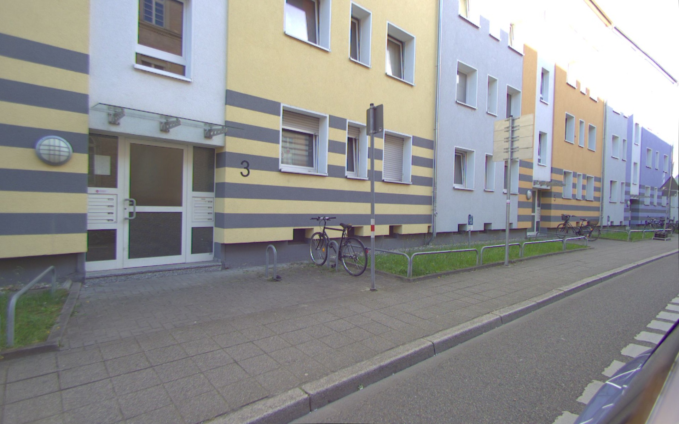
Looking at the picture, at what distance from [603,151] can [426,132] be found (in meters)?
16.6

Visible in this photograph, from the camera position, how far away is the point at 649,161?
25.6m

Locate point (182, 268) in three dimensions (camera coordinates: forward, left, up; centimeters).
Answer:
(614, 267, -101)

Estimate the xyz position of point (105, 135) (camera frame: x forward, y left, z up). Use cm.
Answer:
(565, 369, 112)

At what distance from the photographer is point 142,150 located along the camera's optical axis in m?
7.31

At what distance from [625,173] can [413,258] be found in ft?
75.3

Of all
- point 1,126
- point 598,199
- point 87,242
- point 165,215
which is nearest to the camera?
point 1,126

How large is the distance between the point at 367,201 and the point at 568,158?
1383 cm

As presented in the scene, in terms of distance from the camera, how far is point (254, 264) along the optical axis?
710 cm

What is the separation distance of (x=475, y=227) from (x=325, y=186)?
690 cm

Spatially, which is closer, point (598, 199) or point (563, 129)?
point (563, 129)

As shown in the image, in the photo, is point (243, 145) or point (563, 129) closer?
point (243, 145)

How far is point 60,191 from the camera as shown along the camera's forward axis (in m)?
4.91

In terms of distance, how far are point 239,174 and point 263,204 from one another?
78 cm

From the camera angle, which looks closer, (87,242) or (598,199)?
(87,242)

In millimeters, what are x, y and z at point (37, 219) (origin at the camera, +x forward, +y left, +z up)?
(4770, 4041, -147)

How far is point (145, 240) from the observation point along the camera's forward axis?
6048 millimetres

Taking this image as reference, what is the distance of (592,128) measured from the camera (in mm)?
20333

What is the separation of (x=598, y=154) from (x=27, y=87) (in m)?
24.7

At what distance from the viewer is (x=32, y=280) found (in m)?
4.78

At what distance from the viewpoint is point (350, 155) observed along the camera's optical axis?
9427 mm

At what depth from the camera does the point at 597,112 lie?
19.9 meters

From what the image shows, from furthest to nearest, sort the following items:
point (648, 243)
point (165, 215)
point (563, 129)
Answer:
1. point (563, 129)
2. point (648, 243)
3. point (165, 215)
